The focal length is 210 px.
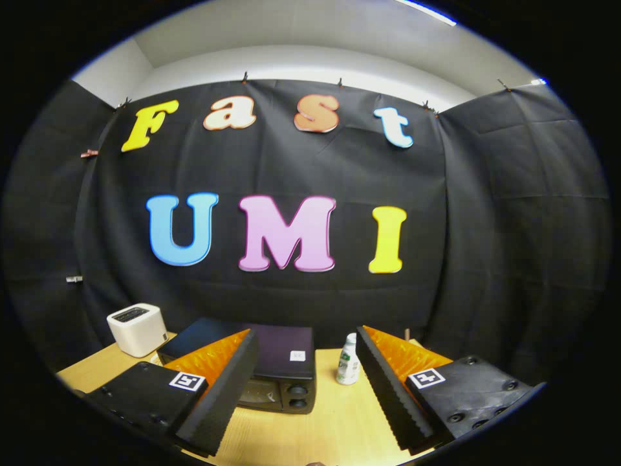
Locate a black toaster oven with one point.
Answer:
[275, 369]

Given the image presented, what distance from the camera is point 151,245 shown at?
73.7 centimetres

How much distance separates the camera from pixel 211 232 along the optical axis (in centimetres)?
78.5

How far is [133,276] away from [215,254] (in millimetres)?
468

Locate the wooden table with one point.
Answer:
(330, 426)

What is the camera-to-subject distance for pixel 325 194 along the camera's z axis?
0.863m

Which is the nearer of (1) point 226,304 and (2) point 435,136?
(1) point 226,304

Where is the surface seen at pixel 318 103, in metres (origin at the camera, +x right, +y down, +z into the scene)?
(0.042, -0.762, 0.889)

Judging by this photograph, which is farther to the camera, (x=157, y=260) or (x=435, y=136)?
(x=435, y=136)

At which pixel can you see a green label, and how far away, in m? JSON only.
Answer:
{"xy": [348, 367], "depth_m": 0.420}

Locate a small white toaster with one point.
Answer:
(136, 329)

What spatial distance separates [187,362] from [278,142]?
0.933 m

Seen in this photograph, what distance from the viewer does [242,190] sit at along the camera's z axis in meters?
0.814

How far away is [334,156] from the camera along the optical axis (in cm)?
87.9

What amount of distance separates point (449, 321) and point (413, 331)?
8.01 inches

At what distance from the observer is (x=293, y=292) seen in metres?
0.821

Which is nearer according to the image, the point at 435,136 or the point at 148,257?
the point at 148,257

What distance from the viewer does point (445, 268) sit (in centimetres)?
90.7

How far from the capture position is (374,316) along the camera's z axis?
867mm

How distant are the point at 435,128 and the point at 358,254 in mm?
1043

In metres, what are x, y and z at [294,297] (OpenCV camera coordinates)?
(-0.067, 0.298, 0.820)
